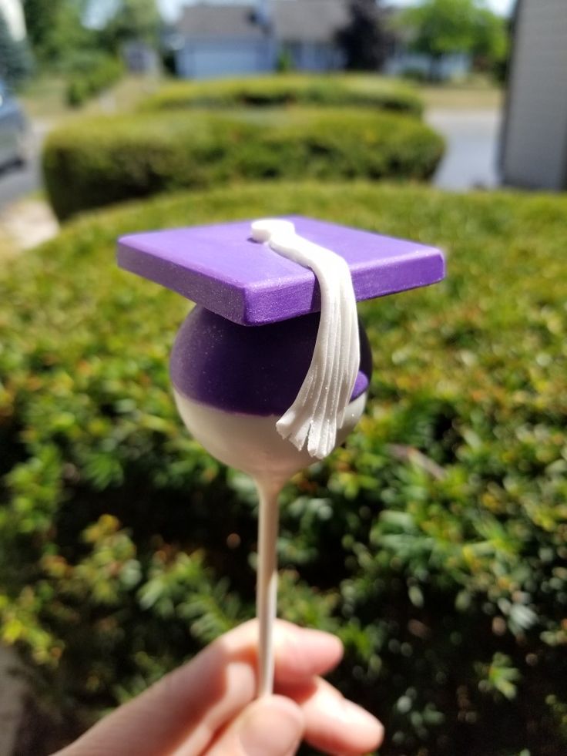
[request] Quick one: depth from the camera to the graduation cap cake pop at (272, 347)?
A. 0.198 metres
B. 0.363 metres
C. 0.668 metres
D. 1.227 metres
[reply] A
